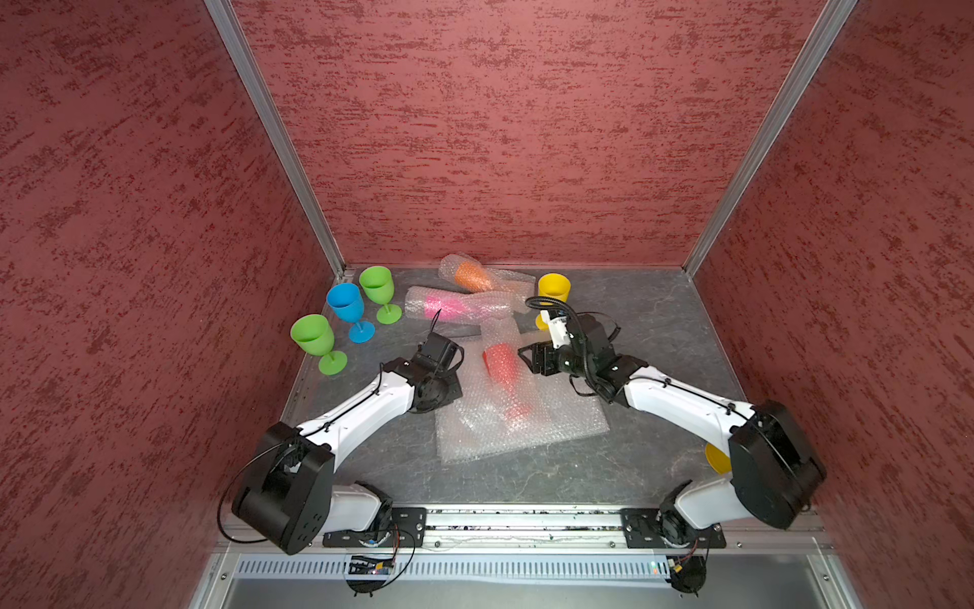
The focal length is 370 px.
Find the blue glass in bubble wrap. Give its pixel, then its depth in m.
(343, 298), 0.994 m
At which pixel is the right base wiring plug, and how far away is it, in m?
(685, 571), 0.722 m
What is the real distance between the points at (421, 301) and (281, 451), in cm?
60.3
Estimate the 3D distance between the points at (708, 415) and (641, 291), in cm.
73.3
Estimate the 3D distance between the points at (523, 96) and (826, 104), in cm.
62.7
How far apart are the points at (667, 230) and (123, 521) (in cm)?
136.4
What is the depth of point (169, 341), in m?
0.624
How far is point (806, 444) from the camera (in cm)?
45.9
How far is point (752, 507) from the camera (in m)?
0.469
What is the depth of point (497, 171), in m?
0.982
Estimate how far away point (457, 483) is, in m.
0.813
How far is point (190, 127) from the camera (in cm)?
66.6
